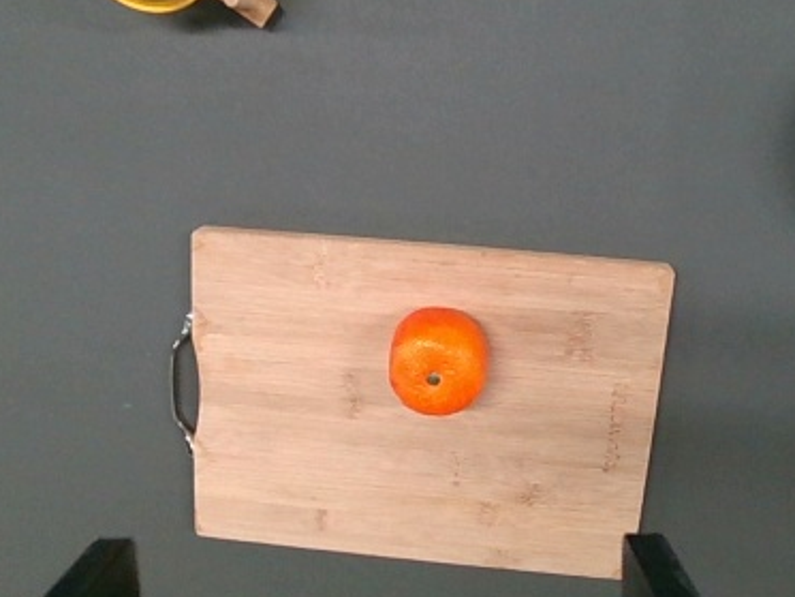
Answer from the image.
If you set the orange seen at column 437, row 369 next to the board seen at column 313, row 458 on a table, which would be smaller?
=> The orange.
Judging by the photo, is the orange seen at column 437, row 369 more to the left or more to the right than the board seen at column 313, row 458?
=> Right.
